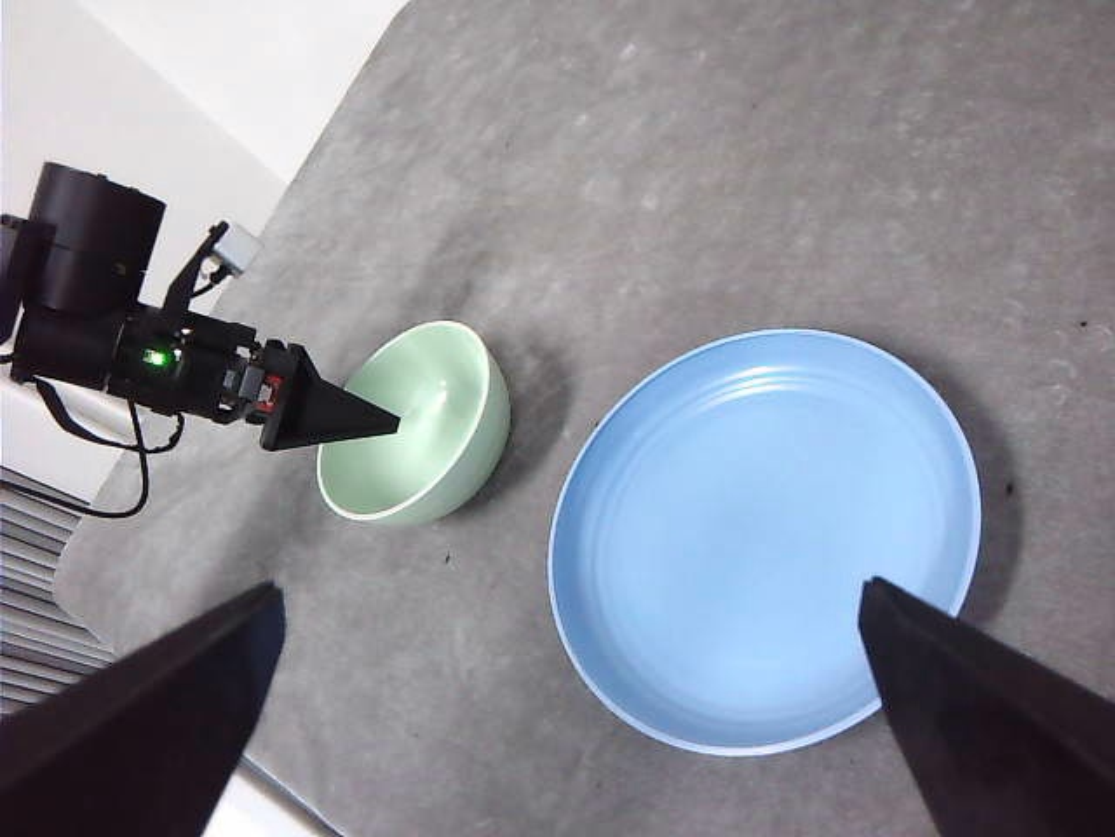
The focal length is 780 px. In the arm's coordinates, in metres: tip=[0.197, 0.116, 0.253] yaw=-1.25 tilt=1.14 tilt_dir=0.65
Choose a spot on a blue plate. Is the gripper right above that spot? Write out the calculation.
Blue plate: at (779, 469)
Going straight down, the gripper lands: below the picture
Error right in the picture ≈ -0.030 m
Error up in the picture ≈ 0.158 m
Picture right, in the arm's axes = (cos(yaw), sin(yaw)) = (cos(-1.25), sin(-1.25)) = (0.315, -0.949)
Picture up, in the arm's axes = (-sin(yaw), cos(yaw)) = (0.949, 0.315)
Move = error right * picture right + error up * picture up = -0.030 * (0.315, -0.949) + 0.158 * (0.949, 0.315) = (0.140, 0.078) m
New position = tip + move = (0.197, 0.116) + (0.140, 0.078) = (0.337, 0.194) m
Distance to move = sqrt(0.140^2 + 0.078^2) = 0.160 m
Lined up (within 0.02 m)? 0.160 >= 0.02, so no
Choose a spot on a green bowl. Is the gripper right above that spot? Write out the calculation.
Green bowl: at (436, 375)
Going straight down, the gripper lands: below the picture
Error right in the picture ≈ -0.246 m
Error up in the picture ≈ 0.303 m
Picture right, in the arm's axes = (cos(yaw), sin(yaw)) = (cos(-1.25), sin(-1.25)) = (0.315, -0.949)
Picture up, in the arm's axes = (-sin(yaw), cos(yaw)) = (0.949, 0.315)
Move = error right * picture right + error up * picture up = -0.246 * (0.315, -0.949) + 0.303 * (0.949, 0.315) = (0.210, 0.329) m
New position = tip + move = (0.197, 0.116) + (0.210, 0.329) = (0.407, 0.445) m
Distance to move = sqrt(0.210^2 + 0.329^2) = 0.390 m
Lined up (within 0.02 m)? 0.390 >= 0.02, so no
